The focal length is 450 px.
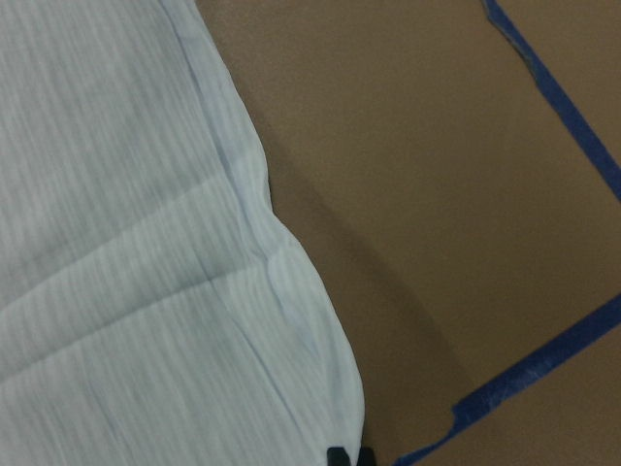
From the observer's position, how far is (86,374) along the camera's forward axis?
17.6cm

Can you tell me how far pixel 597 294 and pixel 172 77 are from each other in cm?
20.9

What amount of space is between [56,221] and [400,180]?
14.8 centimetres

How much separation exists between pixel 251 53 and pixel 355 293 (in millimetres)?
120

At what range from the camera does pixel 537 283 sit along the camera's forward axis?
0.191 m

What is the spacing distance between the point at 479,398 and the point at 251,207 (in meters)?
0.122

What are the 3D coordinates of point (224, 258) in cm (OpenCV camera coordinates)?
(-3.6, 1.1, 18.7)

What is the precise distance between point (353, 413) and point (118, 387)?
92mm

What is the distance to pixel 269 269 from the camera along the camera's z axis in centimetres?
18.6

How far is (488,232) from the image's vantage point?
0.640 ft

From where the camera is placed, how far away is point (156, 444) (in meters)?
0.172

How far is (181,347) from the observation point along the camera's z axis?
18.0 cm

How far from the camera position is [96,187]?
0.192 m

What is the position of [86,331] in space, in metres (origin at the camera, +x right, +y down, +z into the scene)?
(-0.090, 0.040, 0.180)

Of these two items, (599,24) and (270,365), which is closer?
(270,365)

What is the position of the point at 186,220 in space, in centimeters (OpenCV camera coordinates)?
(-5.3, -0.5, 19.0)

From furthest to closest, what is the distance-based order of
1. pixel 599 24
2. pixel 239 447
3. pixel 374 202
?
pixel 599 24, pixel 374 202, pixel 239 447

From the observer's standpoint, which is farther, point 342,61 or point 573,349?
point 342,61

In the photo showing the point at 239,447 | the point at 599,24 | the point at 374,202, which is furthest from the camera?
the point at 599,24

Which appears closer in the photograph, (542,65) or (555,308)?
(555,308)

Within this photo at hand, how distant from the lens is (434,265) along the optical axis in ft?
0.628

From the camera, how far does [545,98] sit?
20.9cm

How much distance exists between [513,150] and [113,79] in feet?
0.604
